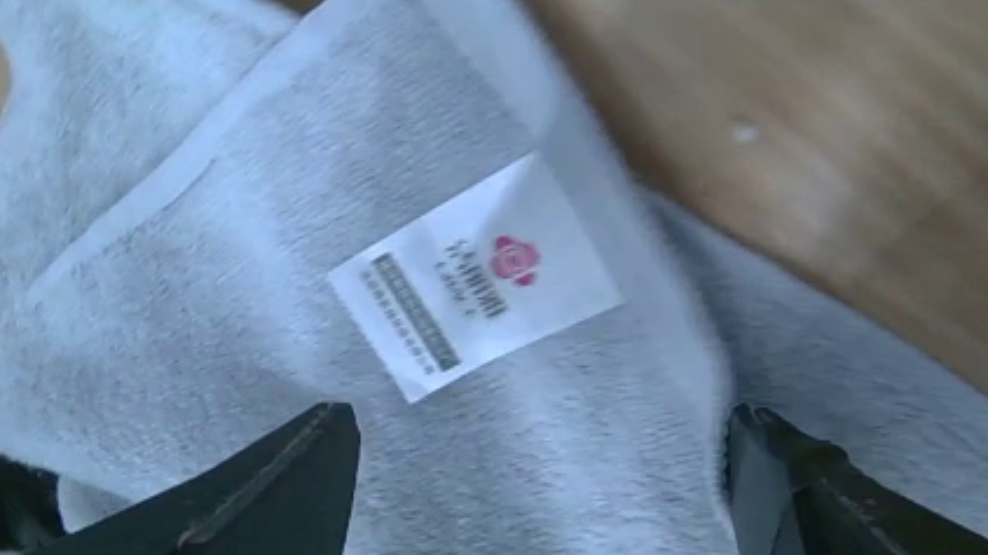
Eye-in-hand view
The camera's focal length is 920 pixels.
<question>How broad is the small white label? (Unit: cm)</question>
<answer>About 2.9 centimeters</answer>
<question>If I'm looking through this camera, how far away is the light grey towel at (x=207, y=146)? (Unit: cm)</question>
<answer>About 18.3 centimeters</answer>
<question>Find the distance between the small white label at (x=488, y=275) and the light grey towel at (x=207, y=146). (Unit: cm)</question>
<answer>About 6.5 centimeters</answer>
<question>Looking at this photo, what's the depth of the small white label? (Unit: cm)</question>
<answer>About 16.8 centimeters</answer>
